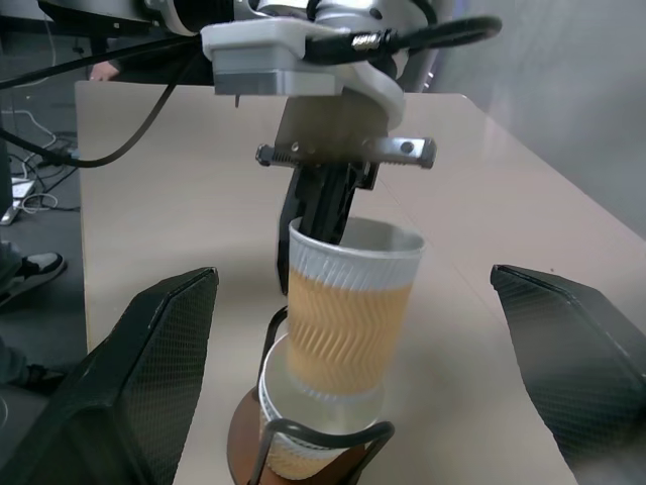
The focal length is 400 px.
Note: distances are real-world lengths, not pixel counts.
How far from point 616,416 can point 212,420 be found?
11.28 inches

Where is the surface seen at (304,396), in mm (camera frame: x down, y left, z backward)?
(81, 7, -208)

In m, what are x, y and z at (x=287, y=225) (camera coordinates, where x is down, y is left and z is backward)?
(-0.009, 0.016, -0.212)

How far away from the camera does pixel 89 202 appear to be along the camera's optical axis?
17.12 inches

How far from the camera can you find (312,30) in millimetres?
131

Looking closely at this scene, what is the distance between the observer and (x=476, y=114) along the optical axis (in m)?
0.884

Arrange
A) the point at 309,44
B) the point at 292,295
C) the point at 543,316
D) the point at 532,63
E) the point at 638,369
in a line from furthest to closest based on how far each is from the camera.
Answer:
1. the point at 532,63
2. the point at 292,295
3. the point at 309,44
4. the point at 543,316
5. the point at 638,369

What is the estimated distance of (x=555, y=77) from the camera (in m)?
0.873

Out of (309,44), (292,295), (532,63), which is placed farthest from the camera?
(532,63)

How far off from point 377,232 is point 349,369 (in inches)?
2.87

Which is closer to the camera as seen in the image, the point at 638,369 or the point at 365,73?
the point at 638,369

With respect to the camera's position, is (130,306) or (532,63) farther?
(532,63)

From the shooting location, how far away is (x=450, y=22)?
124 millimetres

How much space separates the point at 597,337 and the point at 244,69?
12.5 centimetres

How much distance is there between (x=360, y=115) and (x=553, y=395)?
5.45 inches

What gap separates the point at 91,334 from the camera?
33.1 cm

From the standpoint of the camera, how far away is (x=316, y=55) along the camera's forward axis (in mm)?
134

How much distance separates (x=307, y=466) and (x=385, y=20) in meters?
0.249

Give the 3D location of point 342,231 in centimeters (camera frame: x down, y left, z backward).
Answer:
(-0.5, -1.3, -20.6)

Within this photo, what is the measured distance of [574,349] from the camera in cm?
7.2

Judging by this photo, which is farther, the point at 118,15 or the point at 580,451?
the point at 118,15

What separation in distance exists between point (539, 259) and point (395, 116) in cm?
44.2

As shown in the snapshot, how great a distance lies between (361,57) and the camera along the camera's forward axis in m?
0.131
